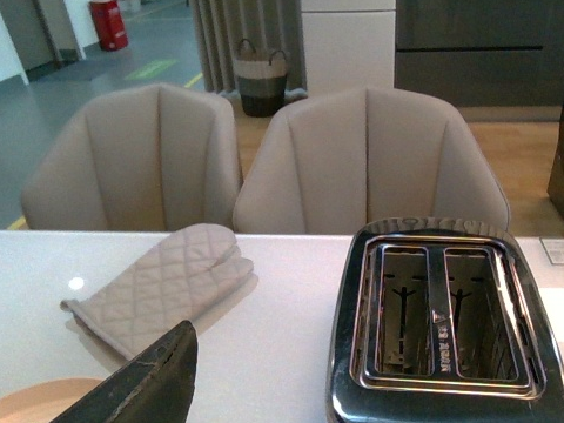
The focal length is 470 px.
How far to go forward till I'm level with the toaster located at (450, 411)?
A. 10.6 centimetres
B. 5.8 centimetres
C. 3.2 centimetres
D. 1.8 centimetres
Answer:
A
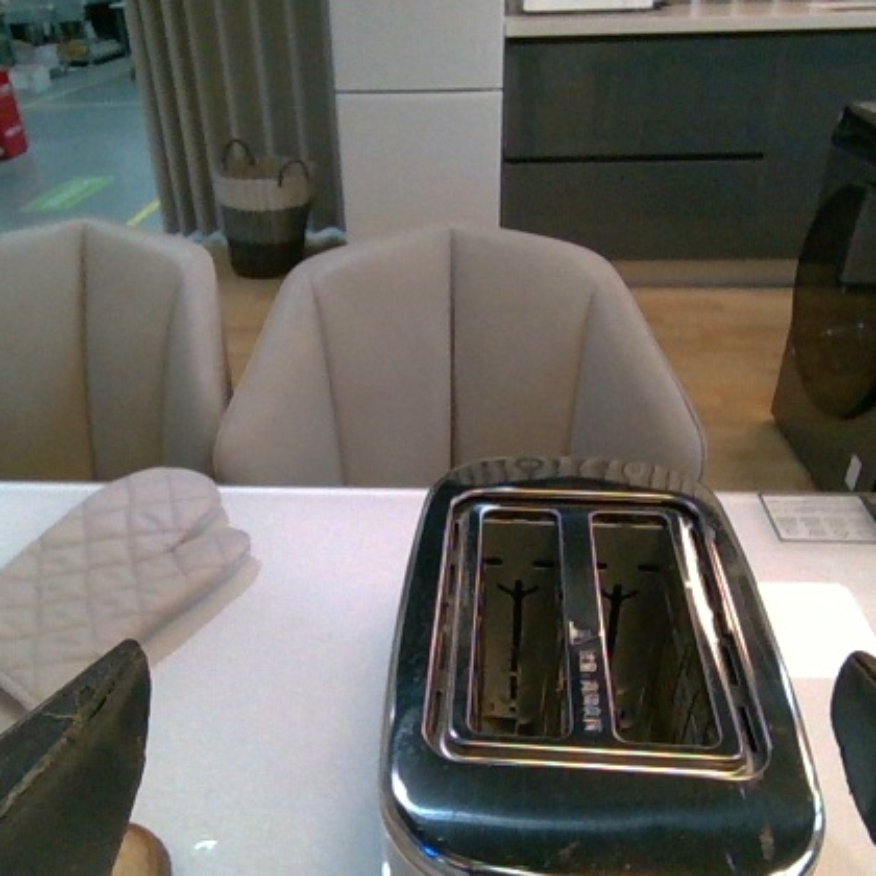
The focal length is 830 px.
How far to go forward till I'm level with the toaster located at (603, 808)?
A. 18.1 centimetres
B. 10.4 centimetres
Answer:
B
